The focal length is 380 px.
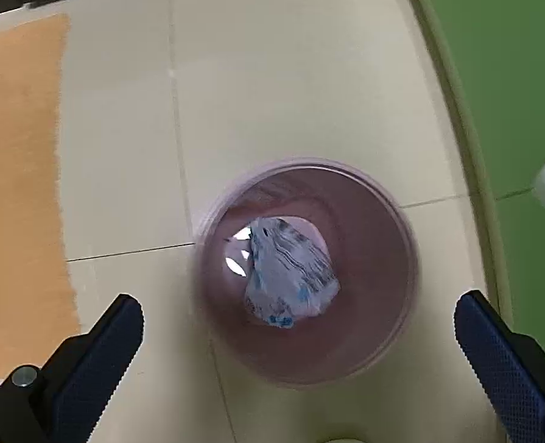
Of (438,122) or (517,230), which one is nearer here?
(517,230)

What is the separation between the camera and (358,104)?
0.58 meters

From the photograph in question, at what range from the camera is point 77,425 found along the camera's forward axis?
0.07 metres

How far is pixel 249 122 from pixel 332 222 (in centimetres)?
21.2

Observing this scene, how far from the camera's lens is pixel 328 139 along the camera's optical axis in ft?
1.85

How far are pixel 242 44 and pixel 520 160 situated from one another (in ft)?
1.55

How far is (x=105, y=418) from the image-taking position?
47.2 centimetres

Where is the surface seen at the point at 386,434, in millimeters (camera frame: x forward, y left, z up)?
(518, -179, -351)

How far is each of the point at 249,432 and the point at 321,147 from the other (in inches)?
17.66

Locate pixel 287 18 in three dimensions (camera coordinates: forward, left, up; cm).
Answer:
(58.2, -2.2, 35.1)

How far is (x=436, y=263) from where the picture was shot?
1.847 feet

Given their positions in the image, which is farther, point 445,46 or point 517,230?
point 445,46

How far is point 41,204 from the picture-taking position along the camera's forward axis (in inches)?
19.52

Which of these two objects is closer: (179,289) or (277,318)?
(277,318)

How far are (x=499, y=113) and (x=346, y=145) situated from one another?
246 mm

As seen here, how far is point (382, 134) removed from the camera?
22.71 inches

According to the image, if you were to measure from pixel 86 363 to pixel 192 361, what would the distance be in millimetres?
458

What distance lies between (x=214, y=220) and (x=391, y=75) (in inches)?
17.70

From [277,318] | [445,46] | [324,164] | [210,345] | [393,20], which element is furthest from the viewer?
[393,20]

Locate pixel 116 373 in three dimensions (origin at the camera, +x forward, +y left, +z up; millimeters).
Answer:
(92, 44, -43)

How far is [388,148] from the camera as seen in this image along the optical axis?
575 mm

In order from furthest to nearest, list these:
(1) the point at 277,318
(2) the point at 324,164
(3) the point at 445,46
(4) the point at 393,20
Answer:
1. (4) the point at 393,20
2. (3) the point at 445,46
3. (1) the point at 277,318
4. (2) the point at 324,164

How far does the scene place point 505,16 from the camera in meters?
0.39
